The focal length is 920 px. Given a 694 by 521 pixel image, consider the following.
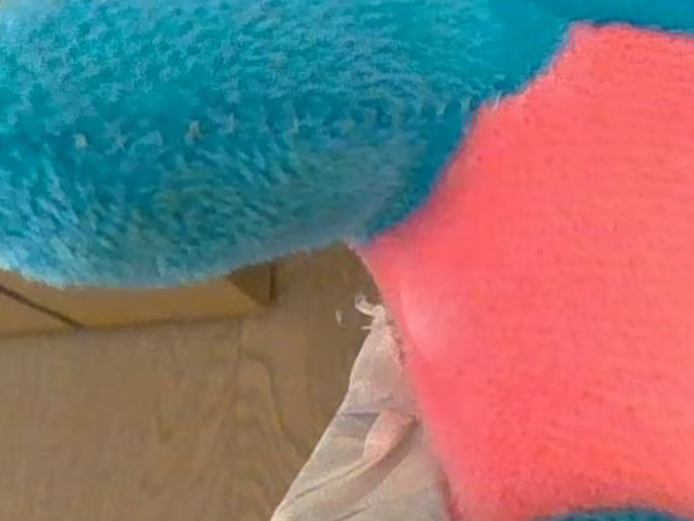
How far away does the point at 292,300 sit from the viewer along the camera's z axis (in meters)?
0.726

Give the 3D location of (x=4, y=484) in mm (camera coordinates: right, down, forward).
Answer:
(-258, 173, 743)

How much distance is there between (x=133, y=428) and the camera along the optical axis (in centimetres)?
72.9

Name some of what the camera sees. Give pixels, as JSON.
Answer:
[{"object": "fuzzy teal-blue bear", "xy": [635, 2]}]

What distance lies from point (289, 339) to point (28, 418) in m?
0.216

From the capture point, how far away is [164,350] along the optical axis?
0.742 m

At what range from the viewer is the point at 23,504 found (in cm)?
73.4

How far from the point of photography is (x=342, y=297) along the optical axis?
2.349ft

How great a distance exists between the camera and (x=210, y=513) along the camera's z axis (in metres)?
0.690

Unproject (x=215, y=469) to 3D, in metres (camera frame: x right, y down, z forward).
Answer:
(-0.095, 0.156, 0.699)

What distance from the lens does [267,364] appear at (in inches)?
28.14

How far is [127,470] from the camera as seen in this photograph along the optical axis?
0.719 meters
